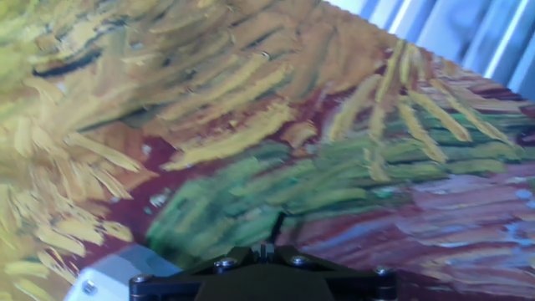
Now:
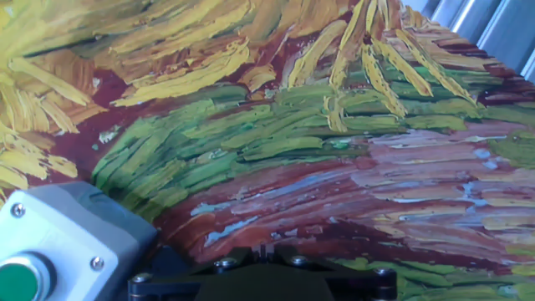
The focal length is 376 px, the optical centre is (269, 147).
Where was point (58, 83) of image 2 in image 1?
[111, 152]
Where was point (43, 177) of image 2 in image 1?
[99, 243]
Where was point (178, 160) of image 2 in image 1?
[226, 218]
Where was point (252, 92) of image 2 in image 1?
[294, 148]
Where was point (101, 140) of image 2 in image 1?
[153, 203]
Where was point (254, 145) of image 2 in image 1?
[299, 199]
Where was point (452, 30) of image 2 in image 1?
[485, 76]
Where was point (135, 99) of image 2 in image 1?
[183, 163]
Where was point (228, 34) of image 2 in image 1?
[269, 95]
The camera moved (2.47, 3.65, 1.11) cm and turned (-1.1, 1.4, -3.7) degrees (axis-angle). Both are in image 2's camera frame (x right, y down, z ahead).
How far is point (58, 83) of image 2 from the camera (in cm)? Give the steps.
Match in image 1: (111, 152)
Lens distortion: small
Without the rotation = (111, 152) rotated by (1.1, -1.4, 3.7) degrees = (100, 134)
Parallax in y = 134 - 83 = 51 px
Pixels from centre = 134 - 147 = -13 px
Depth = (focal length * move down - pixels from centre * move ahead) / parallax = (376 * 3.65 - (-13) * 1.11) / 51 = (1372.4 - (-14.43)) / 51 = 1386.83 / 51 = 27.2 cm
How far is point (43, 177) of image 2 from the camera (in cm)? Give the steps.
Match in image 1: (99, 243)
Lens distortion: small
Without the rotation = (99, 243) rotated by (1.1, -1.4, 3.7) degrees = (83, 225)
Parallax in y = 225 - 177 = 48 px
Pixels from centre = 225 - 147 = 78 px
Depth = (focal length * move down - pixels from centre * move ahead) / parallax = (376 * 3.65 - 78 * 1.11) / 48 = (1372.4 - 86.58) / 48 = 1285.82 / 48 = 26.8 cm
